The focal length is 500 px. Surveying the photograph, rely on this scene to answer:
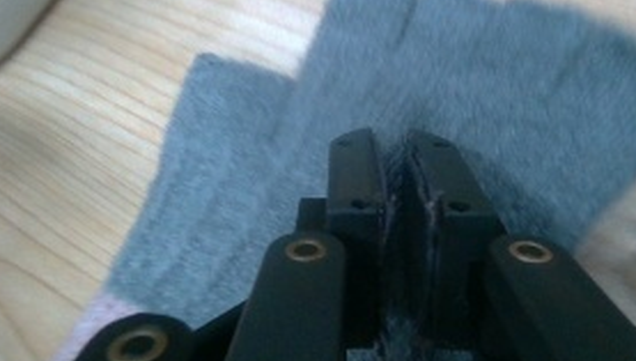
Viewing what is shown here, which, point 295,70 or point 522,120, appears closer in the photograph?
point 522,120

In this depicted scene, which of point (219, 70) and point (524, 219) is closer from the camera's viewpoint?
point (524, 219)

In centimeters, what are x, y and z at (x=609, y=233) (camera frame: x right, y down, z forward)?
(6.2, 1.1, 10.4)

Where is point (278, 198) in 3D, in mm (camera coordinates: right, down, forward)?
(-8, 4, 107)

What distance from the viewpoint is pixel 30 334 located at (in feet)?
0.440

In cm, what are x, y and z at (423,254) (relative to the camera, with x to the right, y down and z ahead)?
(1.7, 1.2, 7.9)

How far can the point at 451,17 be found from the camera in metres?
0.126

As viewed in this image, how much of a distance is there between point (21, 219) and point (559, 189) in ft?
0.467

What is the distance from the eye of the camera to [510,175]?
0.318ft

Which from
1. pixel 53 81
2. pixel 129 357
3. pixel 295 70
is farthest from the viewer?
pixel 53 81

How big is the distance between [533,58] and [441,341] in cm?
6.0

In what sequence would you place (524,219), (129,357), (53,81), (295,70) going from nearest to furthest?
1. (129,357)
2. (524,219)
3. (295,70)
4. (53,81)

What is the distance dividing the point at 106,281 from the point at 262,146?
5.6 centimetres

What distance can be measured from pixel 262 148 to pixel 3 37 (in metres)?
0.109

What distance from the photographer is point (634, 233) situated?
0.337 ft

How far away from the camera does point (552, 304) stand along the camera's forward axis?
0.198ft

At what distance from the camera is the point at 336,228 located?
0.077 metres

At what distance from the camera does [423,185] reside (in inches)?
3.37

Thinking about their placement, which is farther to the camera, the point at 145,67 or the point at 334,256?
the point at 145,67

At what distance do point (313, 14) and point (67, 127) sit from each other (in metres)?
0.082

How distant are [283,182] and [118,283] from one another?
0.185 feet

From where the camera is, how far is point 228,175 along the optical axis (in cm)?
12.2

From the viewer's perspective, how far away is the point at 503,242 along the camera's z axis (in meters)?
0.073
